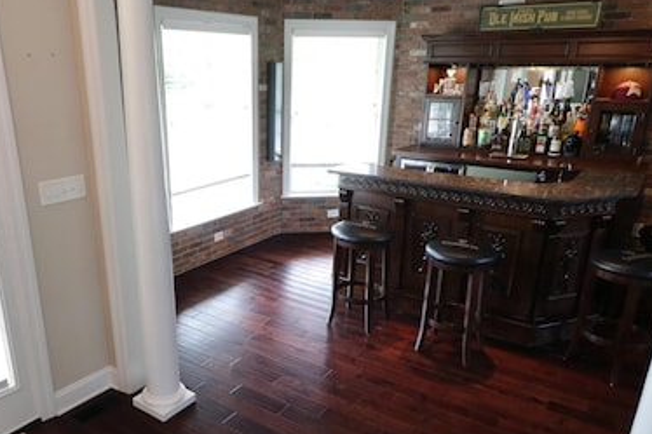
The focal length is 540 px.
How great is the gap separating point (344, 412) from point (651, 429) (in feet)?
6.09

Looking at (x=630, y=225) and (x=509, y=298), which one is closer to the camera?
(x=509, y=298)

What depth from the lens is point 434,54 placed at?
6229 mm

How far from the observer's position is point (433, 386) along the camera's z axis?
3.54m

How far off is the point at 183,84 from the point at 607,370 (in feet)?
13.6

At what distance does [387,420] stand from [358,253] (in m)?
1.84

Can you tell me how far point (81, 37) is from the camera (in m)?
2.78

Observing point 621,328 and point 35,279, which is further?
point 621,328

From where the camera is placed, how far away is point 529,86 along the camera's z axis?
611cm

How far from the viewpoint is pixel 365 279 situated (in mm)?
4882

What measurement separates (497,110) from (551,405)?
3.64m

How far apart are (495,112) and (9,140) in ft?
16.5

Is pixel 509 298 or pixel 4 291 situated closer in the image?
pixel 4 291

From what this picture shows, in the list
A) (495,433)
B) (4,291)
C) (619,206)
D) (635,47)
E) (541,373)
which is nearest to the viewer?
(4,291)

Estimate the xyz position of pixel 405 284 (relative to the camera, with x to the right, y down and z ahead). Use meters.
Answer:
(0.63, 0.58, 4.52)

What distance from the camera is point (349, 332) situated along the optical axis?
4.22 metres

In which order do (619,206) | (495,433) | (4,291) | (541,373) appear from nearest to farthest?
(4,291), (495,433), (541,373), (619,206)

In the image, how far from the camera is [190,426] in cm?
297

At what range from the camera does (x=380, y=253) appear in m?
4.63

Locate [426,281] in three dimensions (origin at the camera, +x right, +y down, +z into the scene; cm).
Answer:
(74, 50, 418)

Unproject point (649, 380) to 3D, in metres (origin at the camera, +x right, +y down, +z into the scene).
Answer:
(0.93, 0.49, 1.66)

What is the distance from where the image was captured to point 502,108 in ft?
20.3

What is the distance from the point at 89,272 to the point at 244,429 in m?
1.32
